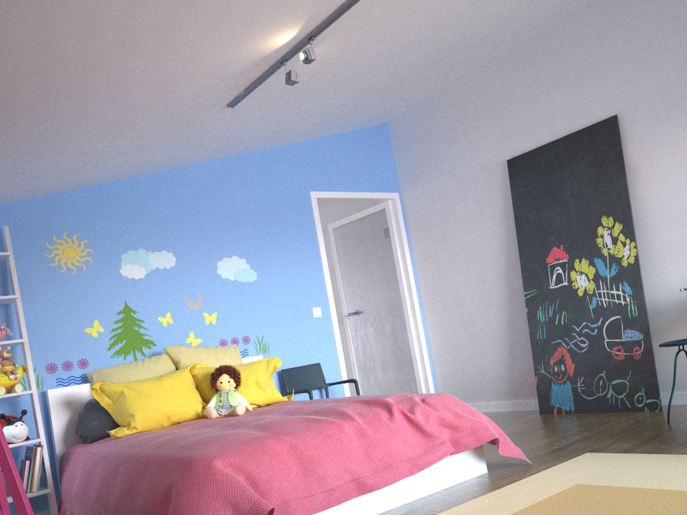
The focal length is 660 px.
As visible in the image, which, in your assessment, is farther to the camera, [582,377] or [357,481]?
[582,377]

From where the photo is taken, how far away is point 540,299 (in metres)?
5.00

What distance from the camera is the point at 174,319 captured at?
472cm

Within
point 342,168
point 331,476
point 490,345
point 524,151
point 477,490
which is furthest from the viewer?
point 342,168

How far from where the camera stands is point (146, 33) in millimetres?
2558

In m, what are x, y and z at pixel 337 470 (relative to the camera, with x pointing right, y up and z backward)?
(-0.02, -0.89, -2.70)

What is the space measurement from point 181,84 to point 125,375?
6.28ft

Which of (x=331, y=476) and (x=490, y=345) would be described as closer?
(x=331, y=476)

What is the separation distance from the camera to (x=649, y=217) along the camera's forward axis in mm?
4460

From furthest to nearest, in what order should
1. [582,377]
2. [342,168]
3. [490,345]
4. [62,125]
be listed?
[342,168], [490,345], [582,377], [62,125]

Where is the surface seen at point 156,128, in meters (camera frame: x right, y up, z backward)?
(-1.07, 0.73, -3.83)

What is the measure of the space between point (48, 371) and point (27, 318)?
357 mm

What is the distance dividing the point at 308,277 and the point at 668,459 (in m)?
3.23

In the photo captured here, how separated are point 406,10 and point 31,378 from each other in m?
2.95

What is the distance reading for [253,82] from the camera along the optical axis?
3640 mm

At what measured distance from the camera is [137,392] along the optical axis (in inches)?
151

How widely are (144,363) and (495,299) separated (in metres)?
2.88

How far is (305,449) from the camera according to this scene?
8.82ft

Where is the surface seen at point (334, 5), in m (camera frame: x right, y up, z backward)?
(-0.04, 1.11, -2.99)

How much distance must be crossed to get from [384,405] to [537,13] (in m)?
2.86

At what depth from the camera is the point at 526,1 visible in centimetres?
406

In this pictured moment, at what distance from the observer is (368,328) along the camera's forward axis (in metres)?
6.61
